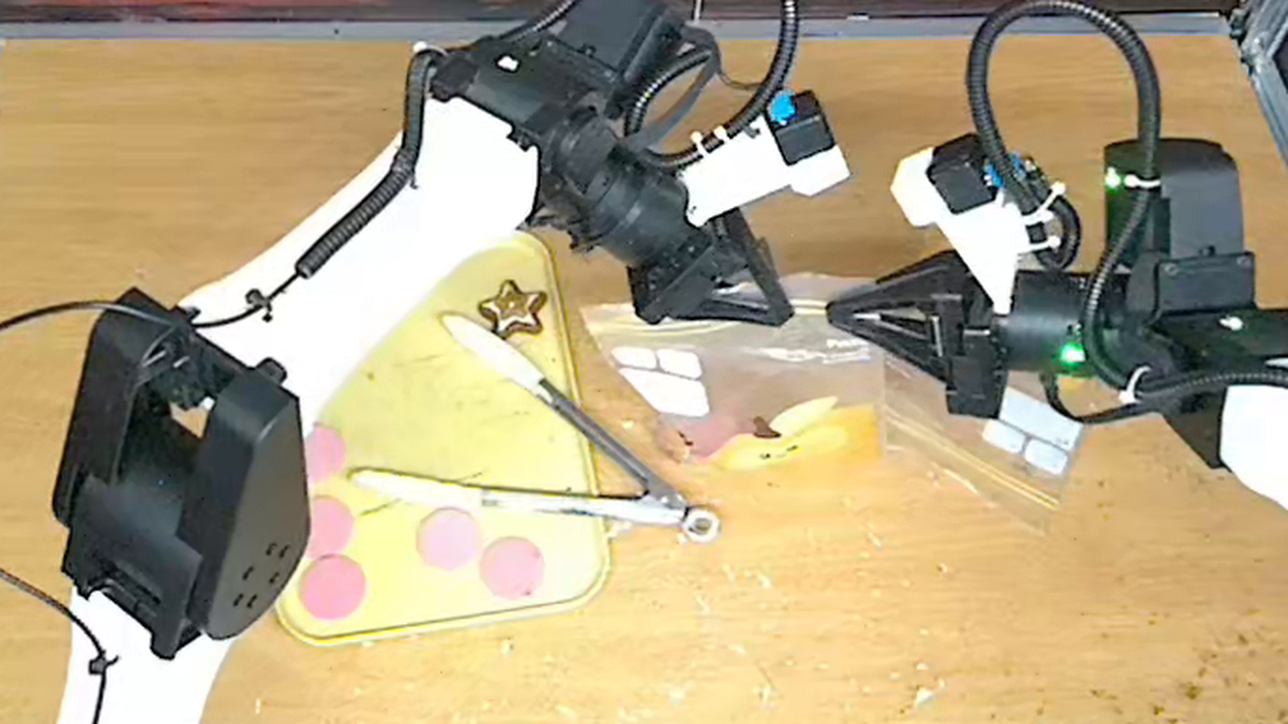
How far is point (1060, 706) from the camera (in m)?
0.858
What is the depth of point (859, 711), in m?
0.857
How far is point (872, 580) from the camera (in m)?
0.907
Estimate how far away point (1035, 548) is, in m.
0.922
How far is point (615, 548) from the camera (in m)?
0.910
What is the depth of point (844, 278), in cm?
79.6
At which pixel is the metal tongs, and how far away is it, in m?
(644, 501), 0.911 m
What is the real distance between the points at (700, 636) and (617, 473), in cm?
11.9
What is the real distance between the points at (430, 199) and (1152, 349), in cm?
35.3
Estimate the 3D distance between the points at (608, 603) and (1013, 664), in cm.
26.0
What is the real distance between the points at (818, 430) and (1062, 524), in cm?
19.8
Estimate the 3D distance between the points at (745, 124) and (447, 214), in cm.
21.2
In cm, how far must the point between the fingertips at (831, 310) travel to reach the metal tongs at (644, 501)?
19.6
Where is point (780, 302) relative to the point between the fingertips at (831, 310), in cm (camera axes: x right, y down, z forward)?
-3.2, -0.6, -1.3
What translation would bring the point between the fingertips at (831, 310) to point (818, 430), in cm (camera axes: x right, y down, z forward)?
0.4, 8.3, 6.0
